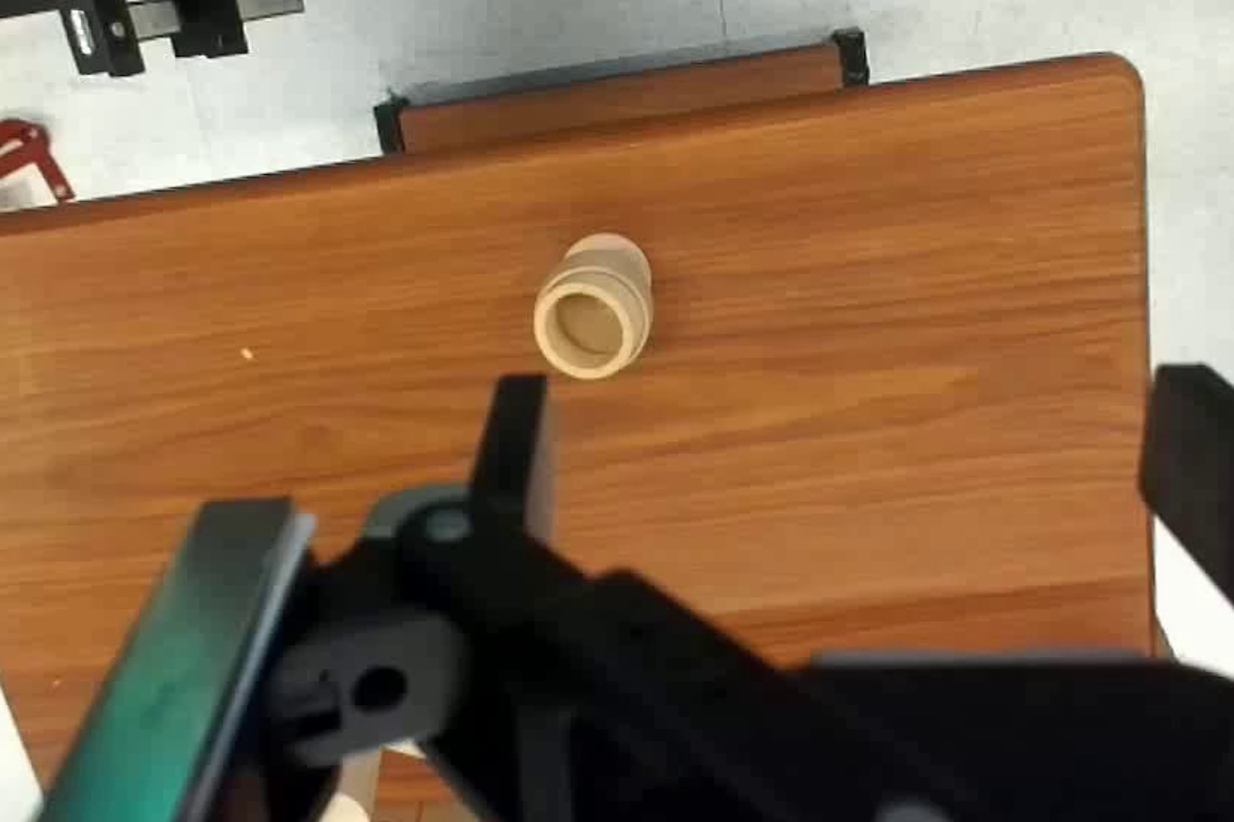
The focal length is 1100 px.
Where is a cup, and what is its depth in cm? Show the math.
Pixel: (607, 258)
Opposite edges: (534, 312), (653, 301)
Span in the image = sqrt((653 - 534)^2 + (312 - 301)^2) = 120 px
Actual span: about 4.6 cm
Distance = focal length * actual span / span in the image = 1100 * 4.6 / 120 = 42.2 cm
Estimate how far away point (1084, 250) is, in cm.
46.4
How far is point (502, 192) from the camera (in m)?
0.477
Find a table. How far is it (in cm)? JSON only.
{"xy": [846, 226], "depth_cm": 47.1}
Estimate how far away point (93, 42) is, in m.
0.468
